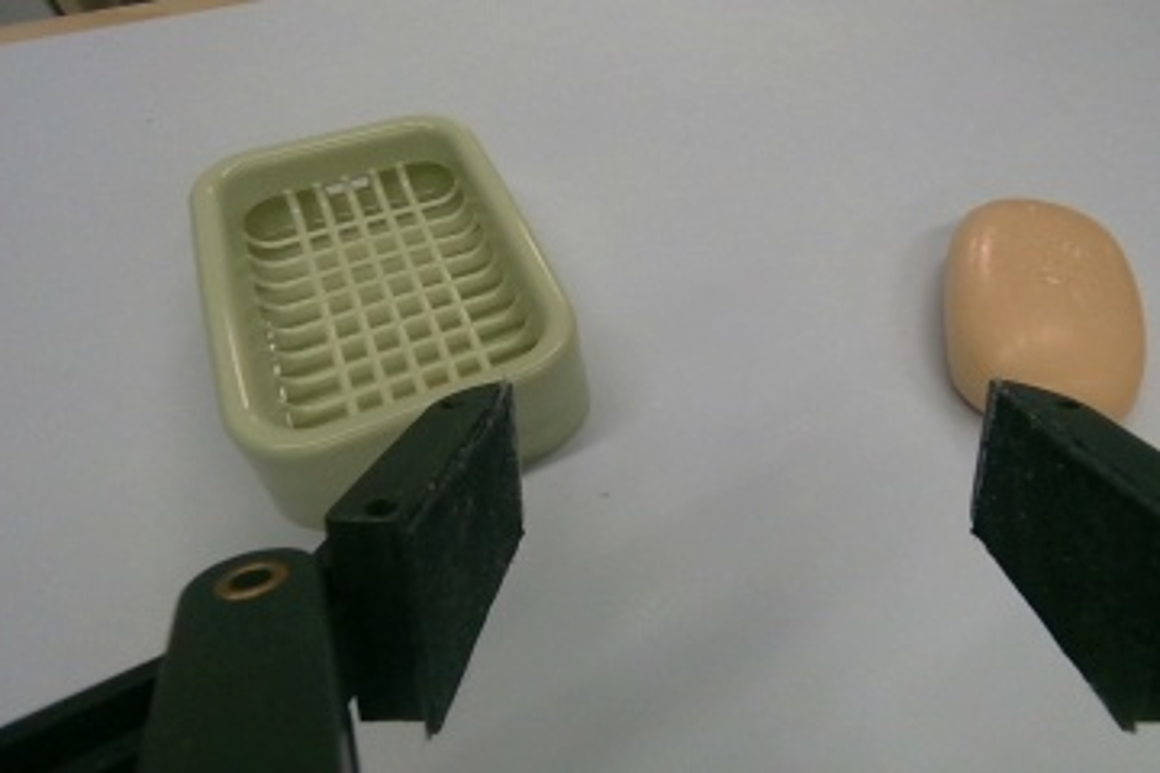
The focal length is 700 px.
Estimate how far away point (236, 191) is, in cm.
21.0
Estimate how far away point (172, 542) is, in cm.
17.0
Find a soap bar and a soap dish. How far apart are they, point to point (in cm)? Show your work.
Soap bar: at (1042, 288), depth ≈ 20.5 cm
Soap dish: at (385, 301), depth ≈ 20.0 cm
Offset across the image ≈ 19.1 cm
Depth offset = 20.5 - 20.0 = 0.5 cm
Total distance = sqrt(offset across the image^2 + depth offset^2) = sqrt(19.1^2 + 0.5^2) = 19.1 cm
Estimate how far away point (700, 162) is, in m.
0.274
